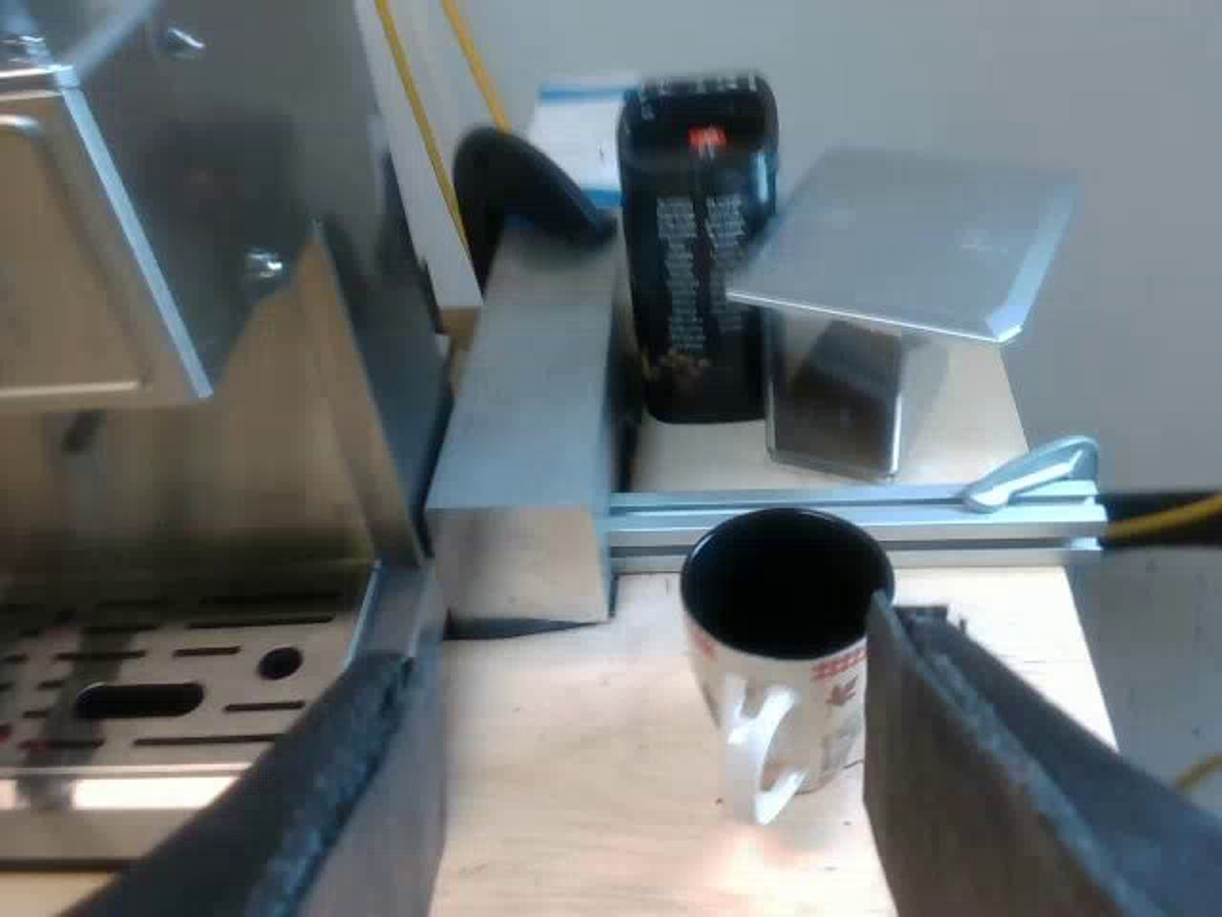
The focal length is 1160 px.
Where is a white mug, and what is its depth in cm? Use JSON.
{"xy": [800, 671], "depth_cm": 41.5}
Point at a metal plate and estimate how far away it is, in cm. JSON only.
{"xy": [907, 241], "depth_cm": 58.4}
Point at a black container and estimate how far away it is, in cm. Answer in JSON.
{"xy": [695, 249], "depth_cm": 61.7}
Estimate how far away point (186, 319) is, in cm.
33.4
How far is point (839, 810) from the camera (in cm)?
48.5
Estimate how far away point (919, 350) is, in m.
0.605
